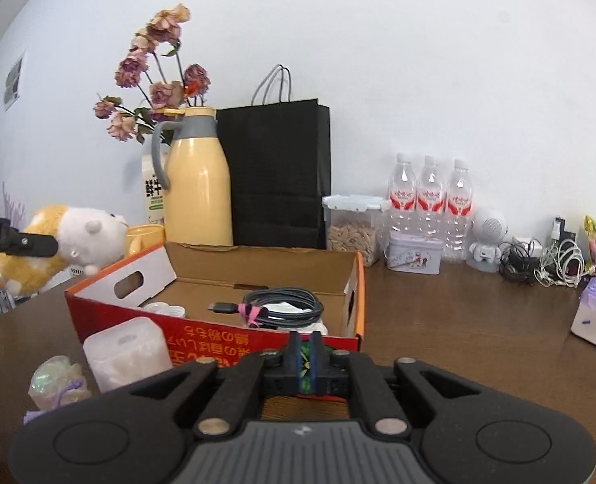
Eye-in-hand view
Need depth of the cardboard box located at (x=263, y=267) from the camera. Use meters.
0.456 meters.
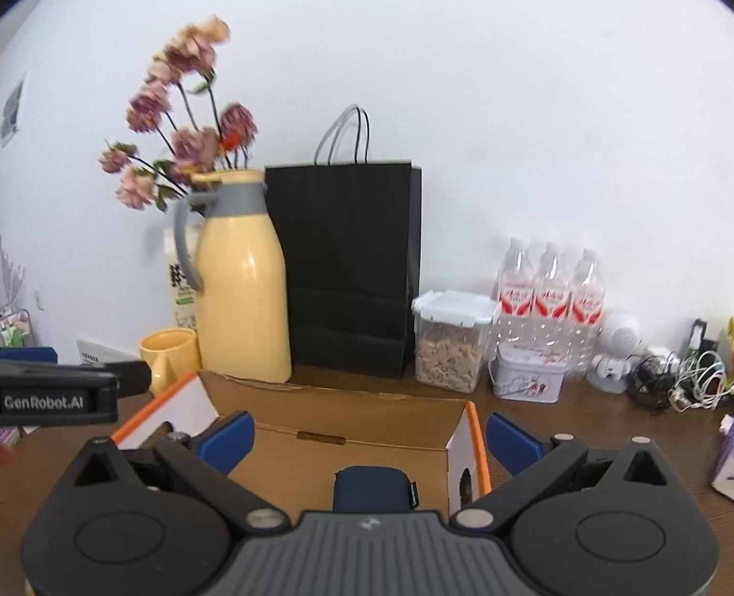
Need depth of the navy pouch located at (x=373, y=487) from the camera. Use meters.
0.278 meters.
